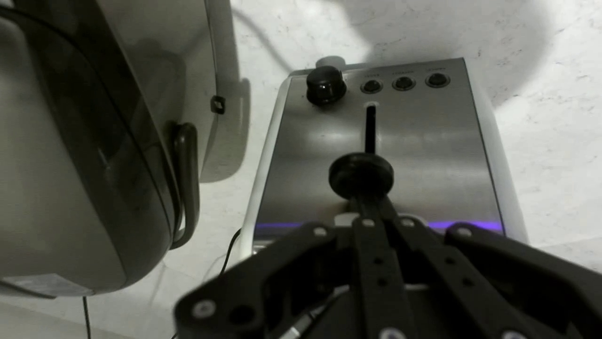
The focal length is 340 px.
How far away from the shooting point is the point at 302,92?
26.0 centimetres

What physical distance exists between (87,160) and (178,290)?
2.300 feet

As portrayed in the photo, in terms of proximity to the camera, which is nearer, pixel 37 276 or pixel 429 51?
pixel 37 276

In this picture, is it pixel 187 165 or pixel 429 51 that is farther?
pixel 429 51

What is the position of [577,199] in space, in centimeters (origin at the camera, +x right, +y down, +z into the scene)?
(31.4, 3.3, 39.5)

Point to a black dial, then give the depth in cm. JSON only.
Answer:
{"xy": [325, 85], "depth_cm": 23.7}

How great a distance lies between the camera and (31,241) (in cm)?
15.7

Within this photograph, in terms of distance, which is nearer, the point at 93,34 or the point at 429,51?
the point at 93,34

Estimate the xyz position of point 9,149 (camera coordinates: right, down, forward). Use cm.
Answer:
(-10.5, -0.7, 12.3)

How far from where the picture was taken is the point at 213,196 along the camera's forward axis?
0.504 metres

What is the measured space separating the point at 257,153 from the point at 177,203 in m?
0.180

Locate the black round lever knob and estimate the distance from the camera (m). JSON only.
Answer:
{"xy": [361, 173], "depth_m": 0.165}

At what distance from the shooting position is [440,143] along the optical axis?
20.2 centimetres

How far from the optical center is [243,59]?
0.301 m

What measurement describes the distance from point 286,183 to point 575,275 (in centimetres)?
14.4

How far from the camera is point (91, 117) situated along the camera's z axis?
0.450 ft

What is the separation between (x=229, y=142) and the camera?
398 mm

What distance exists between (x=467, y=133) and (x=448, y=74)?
2.22 inches

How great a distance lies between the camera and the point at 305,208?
0.196 meters
